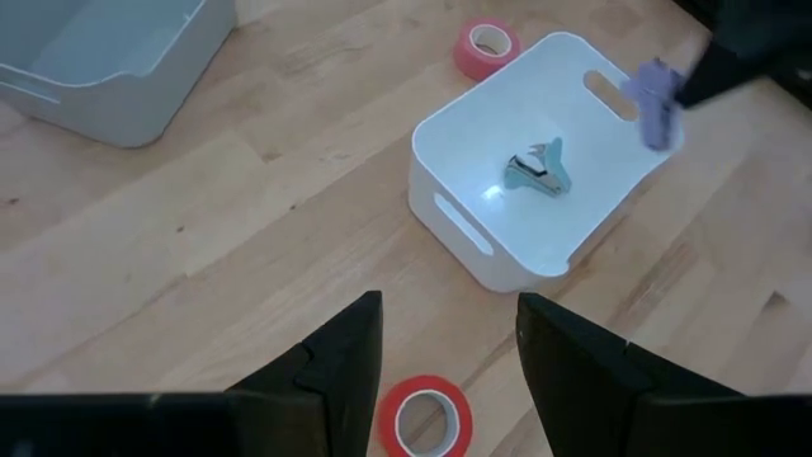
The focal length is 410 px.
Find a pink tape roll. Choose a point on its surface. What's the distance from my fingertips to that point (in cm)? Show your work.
Where the fingertips would meet: pixel (447, 304), depth: about 11.0 cm
Pink tape roll: pixel (489, 46), depth: about 42.2 cm
Forward = object depth - fingertip depth = 42.2 - 11.0 = 31.2 cm
Right of the fingertips: about 7.2 cm
Down from the fingertips: about -21.1 cm
Total distance = sqrt(forward^2 + right^2 + down^2) = sqrt(31.2^2 + 7.2^2 + (-21.1)^2) = 38.3 cm
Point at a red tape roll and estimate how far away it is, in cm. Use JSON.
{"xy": [433, 386], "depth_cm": 27.4}
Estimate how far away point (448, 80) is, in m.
0.409
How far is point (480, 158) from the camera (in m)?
0.375
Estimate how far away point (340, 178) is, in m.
0.348
